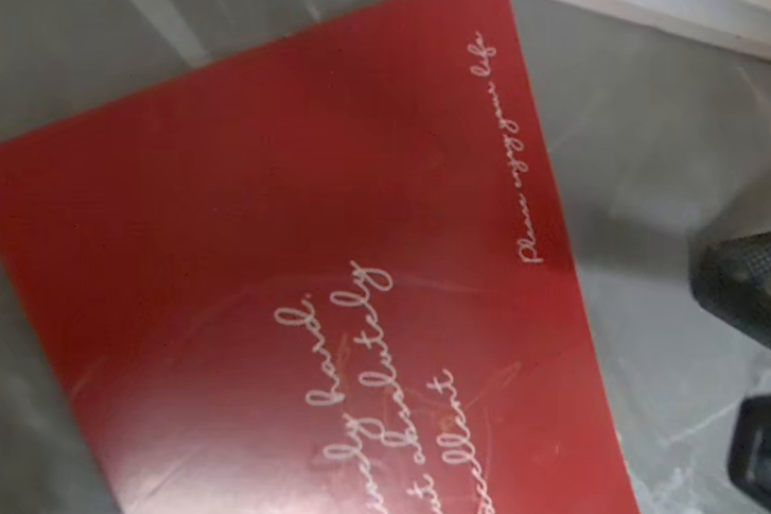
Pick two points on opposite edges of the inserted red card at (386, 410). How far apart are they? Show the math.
Real size: about 9.5 cm
Opposite edges: (123, 509), (589, 334)
Size in pixels = sqrt((589 - 123)^2 + (509 - 334)^2) = 498 px
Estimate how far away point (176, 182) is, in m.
0.111
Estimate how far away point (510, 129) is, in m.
0.143
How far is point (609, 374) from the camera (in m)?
0.163
